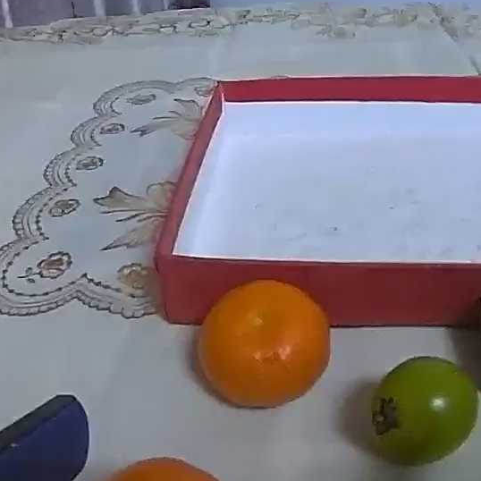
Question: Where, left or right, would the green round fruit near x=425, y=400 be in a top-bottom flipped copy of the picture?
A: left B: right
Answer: B

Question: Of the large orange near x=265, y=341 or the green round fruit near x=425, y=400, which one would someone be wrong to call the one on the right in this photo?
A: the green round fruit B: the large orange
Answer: B

